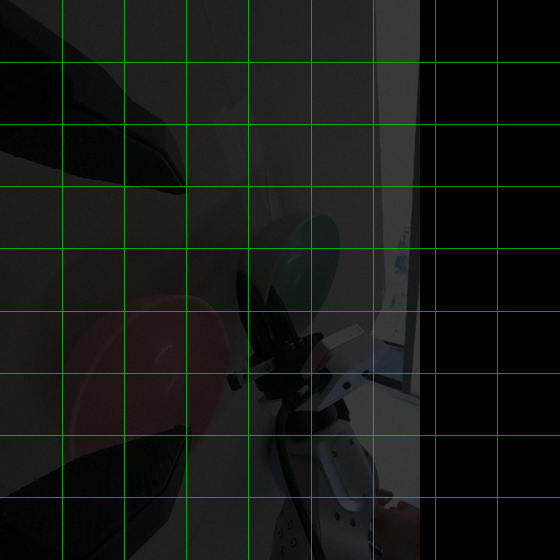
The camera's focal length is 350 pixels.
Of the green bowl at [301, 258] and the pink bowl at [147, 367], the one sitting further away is the green bowl.
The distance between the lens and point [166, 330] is 28 cm.
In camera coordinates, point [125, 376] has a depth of 26 cm.
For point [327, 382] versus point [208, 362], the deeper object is point [208, 362].
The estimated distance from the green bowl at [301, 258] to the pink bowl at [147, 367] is 21 cm.
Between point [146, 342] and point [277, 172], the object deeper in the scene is point [277, 172].
